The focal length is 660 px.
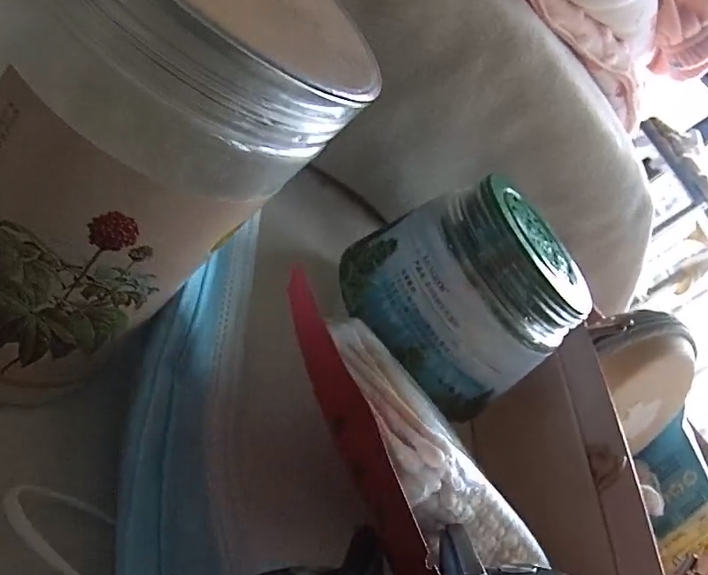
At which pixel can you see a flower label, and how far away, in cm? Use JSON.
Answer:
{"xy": [111, 168], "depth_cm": 9.7}

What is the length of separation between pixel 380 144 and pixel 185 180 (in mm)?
200

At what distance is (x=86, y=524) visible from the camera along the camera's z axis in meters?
0.132

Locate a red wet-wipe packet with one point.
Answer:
(356, 443)

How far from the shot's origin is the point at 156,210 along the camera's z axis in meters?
0.105

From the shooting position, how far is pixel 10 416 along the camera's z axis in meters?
0.134

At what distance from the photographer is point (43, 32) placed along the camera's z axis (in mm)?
85

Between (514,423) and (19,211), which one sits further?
(514,423)

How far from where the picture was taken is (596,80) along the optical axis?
1.190 ft

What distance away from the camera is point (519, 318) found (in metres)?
0.221

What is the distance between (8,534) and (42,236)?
0.207 ft

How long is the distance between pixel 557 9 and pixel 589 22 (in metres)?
0.028

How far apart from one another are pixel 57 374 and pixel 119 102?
0.068m

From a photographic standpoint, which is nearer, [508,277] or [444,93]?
[508,277]

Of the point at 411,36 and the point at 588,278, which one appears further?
the point at 588,278

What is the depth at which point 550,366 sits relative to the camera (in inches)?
11.12

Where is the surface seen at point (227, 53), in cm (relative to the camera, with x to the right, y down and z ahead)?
(-1.8, -3.3, 8.8)

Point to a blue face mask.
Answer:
(191, 416)

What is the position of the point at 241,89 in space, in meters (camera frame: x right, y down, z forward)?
(-0.017, -0.029, 0.093)

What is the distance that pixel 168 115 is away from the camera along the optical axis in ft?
0.304
